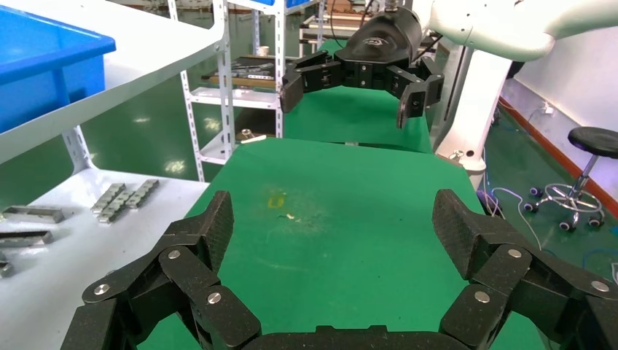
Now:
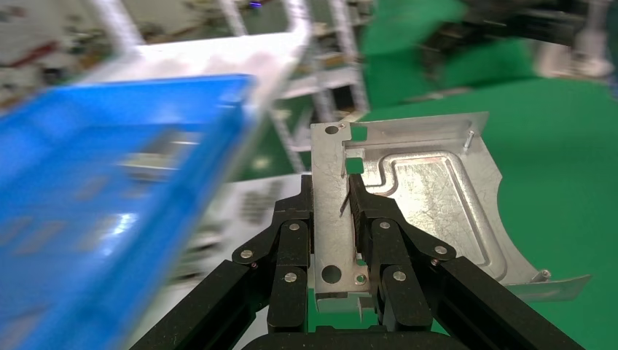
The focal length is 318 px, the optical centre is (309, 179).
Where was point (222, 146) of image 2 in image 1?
[24, 98]
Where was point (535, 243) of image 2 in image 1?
[372, 299]
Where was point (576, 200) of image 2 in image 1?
[418, 265]
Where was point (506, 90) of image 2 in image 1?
[396, 154]
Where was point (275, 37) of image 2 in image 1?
[189, 28]
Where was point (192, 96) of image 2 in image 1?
[31, 37]
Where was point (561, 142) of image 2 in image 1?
[424, 211]
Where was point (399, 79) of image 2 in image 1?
[318, 119]
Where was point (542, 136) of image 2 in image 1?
[411, 202]
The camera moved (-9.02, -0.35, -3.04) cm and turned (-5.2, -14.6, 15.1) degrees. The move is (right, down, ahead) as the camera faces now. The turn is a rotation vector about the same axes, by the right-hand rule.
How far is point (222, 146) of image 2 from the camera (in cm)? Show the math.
In image 1: (24, 98)
Lens distortion: small
With the camera's turn undone = (24, 98) rotated by (5.2, 14.6, -15.1) degrees = (129, 140)
Parallax in x = 129 − 222 = -93 px
Pixels from centre = 129 − 309 = -180 px
Depth = (focal length × move right − pixels from centre × move ahead) ÷ parallax = (318 × (-9.02) − (-180) × (-3.04)) ÷ (-93) = (-2868.36 − 547.2) ÷ (-93) = -3415.56 ÷ (-93) = 36.7 cm
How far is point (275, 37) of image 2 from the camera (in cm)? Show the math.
In image 1: (189, 28)
Lens distortion: small
With the camera's turn undone = (189, 28) rotated by (5.2, 14.6, -15.1) degrees = (234, 30)
Parallax in x = 234 − 275 = -41 px
Pixels from centre = 234 − 309 = -75 px
Depth = (focal length × move right − pixels from centre × move ahead) ÷ parallax = (318 × (-9.02) − (-75) × (-3.04)) ÷ (-41) = (-2868.36 − 228) ÷ (-41) = -3096.36 ÷ (-41) = 75.5 cm
